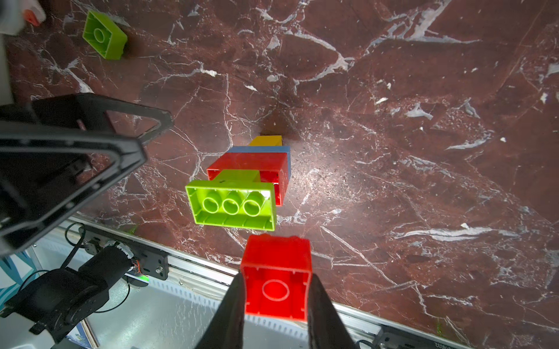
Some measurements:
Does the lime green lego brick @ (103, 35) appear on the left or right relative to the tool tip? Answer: left
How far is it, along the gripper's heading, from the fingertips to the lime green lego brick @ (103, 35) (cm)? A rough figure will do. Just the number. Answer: 21
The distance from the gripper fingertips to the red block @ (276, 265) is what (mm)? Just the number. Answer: 14
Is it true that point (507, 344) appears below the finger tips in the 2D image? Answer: yes
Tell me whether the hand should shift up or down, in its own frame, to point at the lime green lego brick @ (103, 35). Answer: up
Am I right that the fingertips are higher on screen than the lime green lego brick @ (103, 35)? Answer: no
